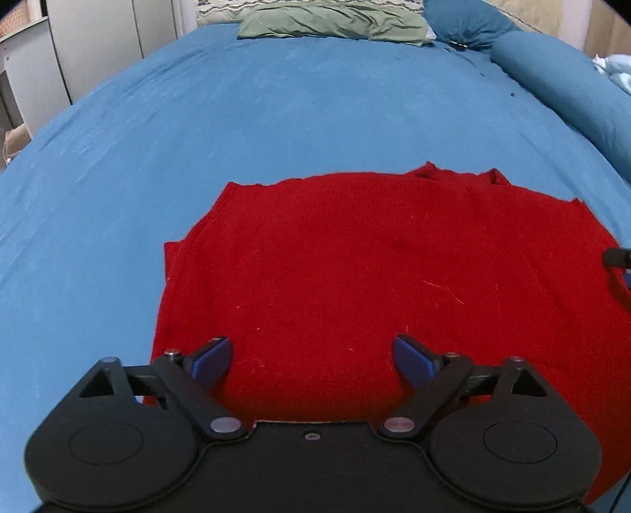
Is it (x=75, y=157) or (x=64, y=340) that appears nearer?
(x=64, y=340)

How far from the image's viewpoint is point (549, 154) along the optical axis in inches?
12.08

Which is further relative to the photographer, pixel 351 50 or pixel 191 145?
pixel 351 50

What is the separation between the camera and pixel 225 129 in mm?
287

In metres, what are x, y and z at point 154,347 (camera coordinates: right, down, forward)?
(-0.085, 0.039, 0.139)

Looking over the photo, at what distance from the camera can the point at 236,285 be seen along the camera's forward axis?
0.540 ft

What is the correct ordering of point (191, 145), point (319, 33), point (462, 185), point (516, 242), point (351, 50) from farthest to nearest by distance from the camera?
point (319, 33), point (351, 50), point (191, 145), point (462, 185), point (516, 242)

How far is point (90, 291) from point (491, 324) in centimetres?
26.3

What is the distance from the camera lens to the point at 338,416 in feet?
0.39

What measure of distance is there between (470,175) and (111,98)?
24.37 inches

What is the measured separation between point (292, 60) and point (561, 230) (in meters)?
0.55

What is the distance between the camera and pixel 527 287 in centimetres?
15.9

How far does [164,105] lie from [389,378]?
1.487ft

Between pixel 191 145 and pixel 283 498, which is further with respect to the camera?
pixel 191 145

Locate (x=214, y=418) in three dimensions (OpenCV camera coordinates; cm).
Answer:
(-2.4, 3.5, 6.3)

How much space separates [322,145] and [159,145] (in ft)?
0.60

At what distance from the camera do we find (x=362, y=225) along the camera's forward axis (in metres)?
0.19

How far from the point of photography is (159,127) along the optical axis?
302mm

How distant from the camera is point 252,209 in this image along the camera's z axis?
202 mm

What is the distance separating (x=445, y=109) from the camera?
1.149ft

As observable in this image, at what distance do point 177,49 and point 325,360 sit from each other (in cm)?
92.4

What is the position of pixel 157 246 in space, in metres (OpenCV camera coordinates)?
(-0.111, -0.020, 0.190)

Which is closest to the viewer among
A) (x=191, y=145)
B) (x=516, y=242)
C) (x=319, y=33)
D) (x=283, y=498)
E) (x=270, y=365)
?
(x=283, y=498)
